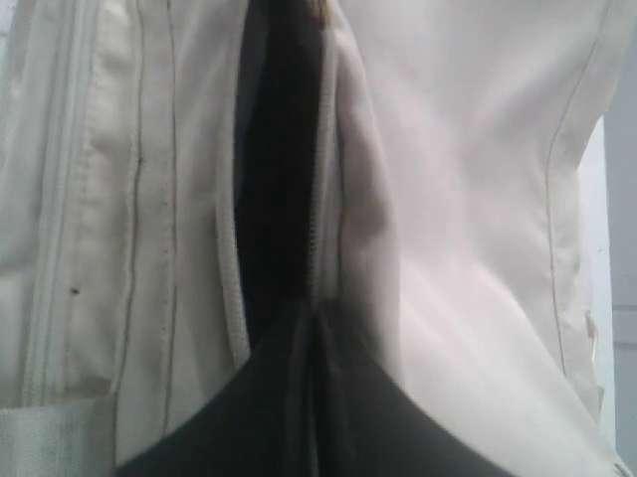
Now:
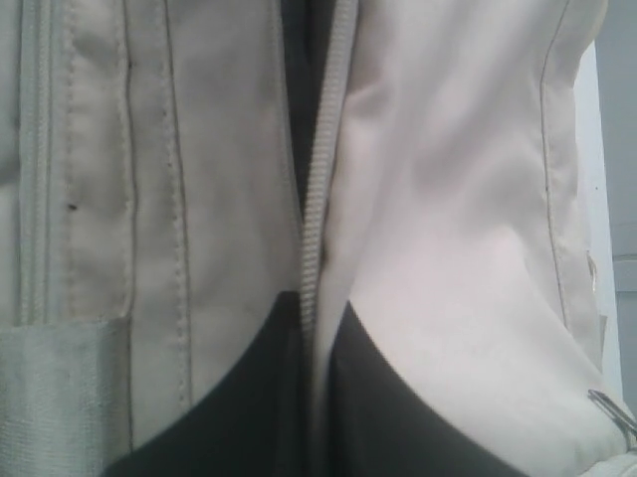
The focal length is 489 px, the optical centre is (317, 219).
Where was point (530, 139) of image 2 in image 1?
[538, 218]
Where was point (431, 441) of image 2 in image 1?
on the gripper
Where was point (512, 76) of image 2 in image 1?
[524, 159]
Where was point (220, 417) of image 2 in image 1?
on the gripper
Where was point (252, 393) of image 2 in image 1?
on the gripper
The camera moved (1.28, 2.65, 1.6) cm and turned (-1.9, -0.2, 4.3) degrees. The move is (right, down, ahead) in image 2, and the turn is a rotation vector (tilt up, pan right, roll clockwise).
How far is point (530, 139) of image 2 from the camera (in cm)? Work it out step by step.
Match in image 1: (538, 218)
Lens distortion: small
Corrected for the turn = (538, 218) rotated by (1.9, 0.2, -4.3) degrees = (539, 185)
Shift in y = 185 - 139 = 46 px
Pixels from centre = 185 - 219 = -34 px
Depth = (focal length * move down - pixels from centre * move ahead) / shift = (489 * 2.65 - (-34) * 1.6) / 46 = (1295.85 - (-54.4)) / 46 = 1350.25 / 46 = 29.4 cm
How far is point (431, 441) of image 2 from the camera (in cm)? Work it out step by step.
Match in image 1: it moves with the camera, so can't triangulate
Estimated depth: about 6.6 cm
